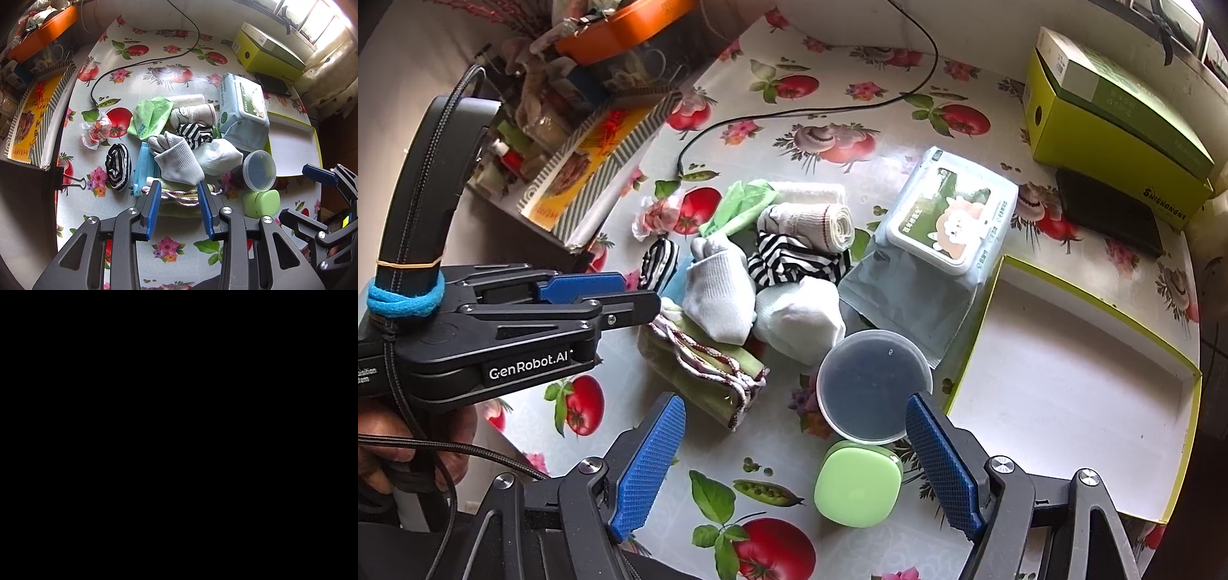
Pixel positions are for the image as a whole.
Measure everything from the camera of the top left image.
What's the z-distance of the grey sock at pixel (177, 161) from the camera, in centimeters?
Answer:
Roughly 18.5 centimeters
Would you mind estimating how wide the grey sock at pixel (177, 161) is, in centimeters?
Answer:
Roughly 5.1 centimeters
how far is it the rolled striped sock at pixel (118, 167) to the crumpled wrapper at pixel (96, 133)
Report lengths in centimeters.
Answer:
Roughly 8.2 centimeters
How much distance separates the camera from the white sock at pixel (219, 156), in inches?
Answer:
Roughly 7.9 inches
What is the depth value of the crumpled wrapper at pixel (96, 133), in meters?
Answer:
Roughly 0.221 meters
